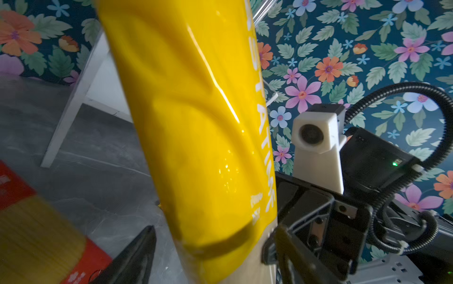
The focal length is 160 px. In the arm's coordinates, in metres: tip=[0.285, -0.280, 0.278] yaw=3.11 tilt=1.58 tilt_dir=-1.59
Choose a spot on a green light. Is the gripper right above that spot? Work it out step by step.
Green light: pixel (395, 164)
Going straight down, the gripper lands at: (216, 235)
Gap right in the image: about 0.141 m
Gap up in the image: about 0.074 m
Image right, in the arm's axes = (cos(yaw), sin(yaw)) = (cos(3.11), sin(3.11)) = (-1.000, 0.032)
Image up, in the arm's axes = (-sin(yaw), cos(yaw)) = (-0.032, -1.000)
Move = gap right * image right + gap up * image up = 0.141 * (-1.000, 0.032) + 0.074 * (-0.032, -1.000) = (-0.143, -0.069) m
New position = tip + move = (0.285, -0.280) + (-0.143, -0.069) = (0.142, -0.349) m
Distance to move = sqrt((-0.143)^2 + (-0.069)^2) = 0.159 m
Lined up (within 0.02 m)? 0.159 >= 0.02, so no
